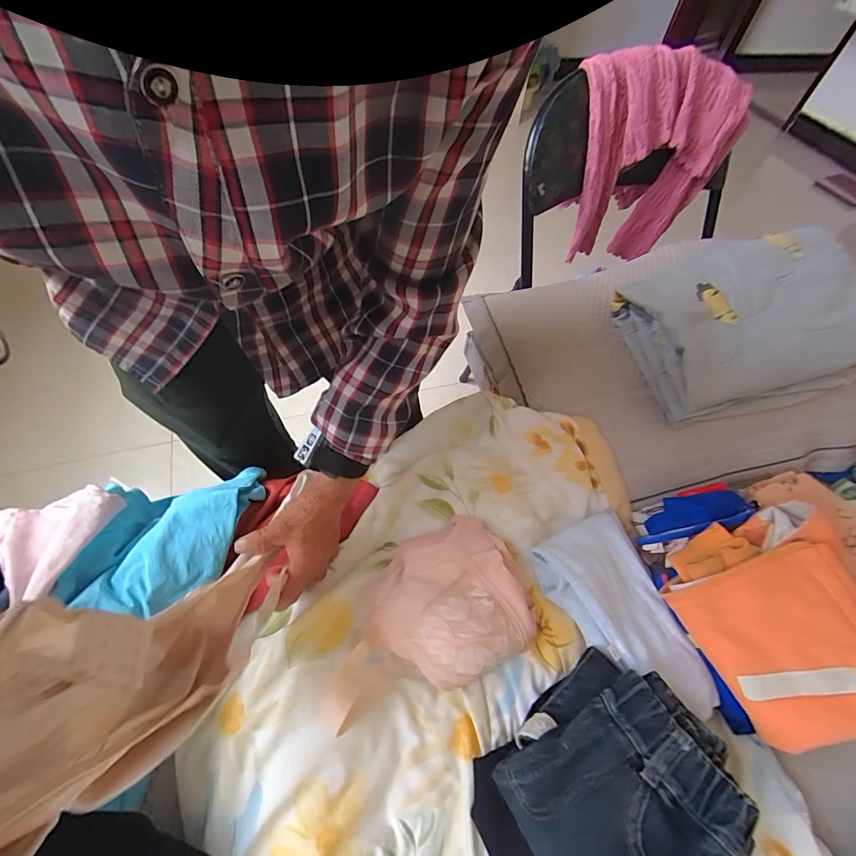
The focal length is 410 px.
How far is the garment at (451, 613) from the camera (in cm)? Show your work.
Edge pixels: (367, 638), (512, 555)
Actual span ~ 18.0 cm
Apparent span = sqrt((512 - 367)**2 + (638 - 555)**2) = 167 px
Distance = focal length * actual span / apparent span = 410 * 18.0 / 167 = 44.2 cm
